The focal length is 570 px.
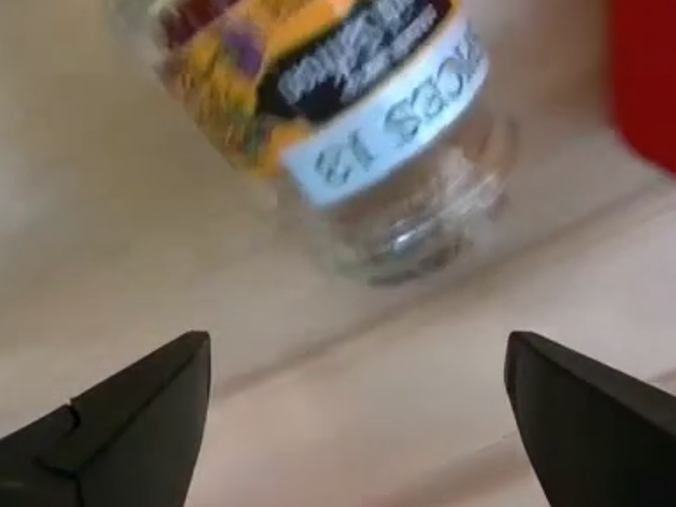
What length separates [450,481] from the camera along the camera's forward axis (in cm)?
16.0

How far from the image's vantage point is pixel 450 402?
0.480ft

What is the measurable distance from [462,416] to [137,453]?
0.10 metres

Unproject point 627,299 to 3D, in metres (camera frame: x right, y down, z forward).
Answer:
(0.068, 0.011, 0.138)

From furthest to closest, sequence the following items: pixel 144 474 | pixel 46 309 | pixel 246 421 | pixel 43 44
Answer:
1. pixel 246 421
2. pixel 46 309
3. pixel 43 44
4. pixel 144 474

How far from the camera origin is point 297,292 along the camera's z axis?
0.12 metres

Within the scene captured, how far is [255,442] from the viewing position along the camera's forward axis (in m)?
0.14

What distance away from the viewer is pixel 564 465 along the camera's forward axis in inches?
3.44

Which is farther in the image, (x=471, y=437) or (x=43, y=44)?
(x=471, y=437)

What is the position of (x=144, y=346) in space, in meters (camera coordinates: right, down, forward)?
(-0.044, 0.021, 0.127)

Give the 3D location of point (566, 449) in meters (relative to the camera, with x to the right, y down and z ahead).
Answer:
(0.034, 0.030, 0.087)

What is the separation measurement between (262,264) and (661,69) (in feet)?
0.26

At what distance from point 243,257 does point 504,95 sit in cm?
6.1

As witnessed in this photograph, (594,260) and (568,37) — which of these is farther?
(594,260)

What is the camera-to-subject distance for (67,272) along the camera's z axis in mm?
116

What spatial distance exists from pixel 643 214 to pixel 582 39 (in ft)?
0.14

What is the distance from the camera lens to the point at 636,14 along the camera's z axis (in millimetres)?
94

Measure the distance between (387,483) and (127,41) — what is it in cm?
12.8

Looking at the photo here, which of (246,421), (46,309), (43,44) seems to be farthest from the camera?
(246,421)

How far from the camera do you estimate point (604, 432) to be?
0.08 m

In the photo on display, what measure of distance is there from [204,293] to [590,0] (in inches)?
3.69

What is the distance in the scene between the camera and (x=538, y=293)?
13.3 cm
